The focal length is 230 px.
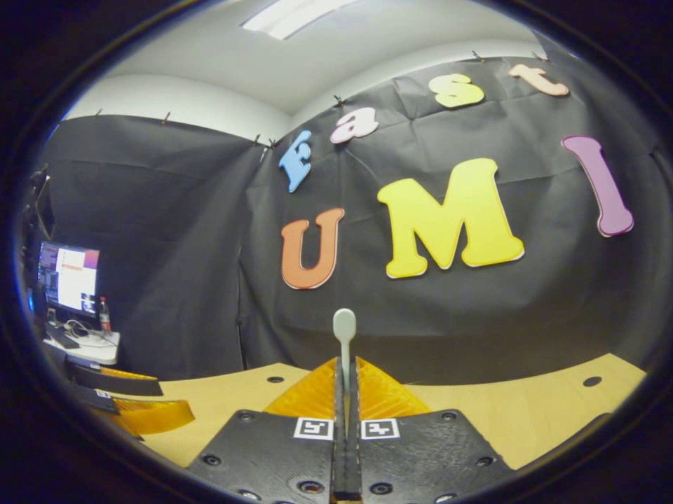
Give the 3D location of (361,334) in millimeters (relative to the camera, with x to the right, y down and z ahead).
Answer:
(65, 250, 565)

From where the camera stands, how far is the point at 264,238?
3.384 feet

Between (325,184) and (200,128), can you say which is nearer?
(325,184)

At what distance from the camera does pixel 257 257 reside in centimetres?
102.9

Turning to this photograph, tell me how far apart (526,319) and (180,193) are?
1.46 metres

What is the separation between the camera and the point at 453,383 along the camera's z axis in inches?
15.30

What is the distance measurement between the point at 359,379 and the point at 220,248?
115.0 cm

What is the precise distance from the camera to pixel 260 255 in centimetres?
101.6

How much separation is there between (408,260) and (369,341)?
0.26m

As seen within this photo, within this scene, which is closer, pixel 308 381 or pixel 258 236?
pixel 308 381

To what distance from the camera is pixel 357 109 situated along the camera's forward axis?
83.6 cm

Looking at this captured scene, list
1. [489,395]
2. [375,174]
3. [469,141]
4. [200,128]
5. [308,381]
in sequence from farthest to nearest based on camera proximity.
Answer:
[200,128]
[375,174]
[469,141]
[489,395]
[308,381]

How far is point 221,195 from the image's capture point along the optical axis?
1133 mm

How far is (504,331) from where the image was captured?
1.098 feet

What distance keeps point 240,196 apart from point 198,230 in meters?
0.37

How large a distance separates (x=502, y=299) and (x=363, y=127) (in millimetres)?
832

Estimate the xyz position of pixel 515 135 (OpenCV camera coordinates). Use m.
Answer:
(0.476, -0.370, 0.378)

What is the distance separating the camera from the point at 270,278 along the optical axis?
3.057 ft

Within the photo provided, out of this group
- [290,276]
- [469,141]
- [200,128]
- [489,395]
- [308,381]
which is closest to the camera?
[308,381]

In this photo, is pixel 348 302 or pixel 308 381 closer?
pixel 308 381

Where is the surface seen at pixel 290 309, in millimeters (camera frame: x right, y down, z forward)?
(-172, 238, 798)

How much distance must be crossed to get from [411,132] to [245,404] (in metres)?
1.01

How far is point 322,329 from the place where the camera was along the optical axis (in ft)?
2.20
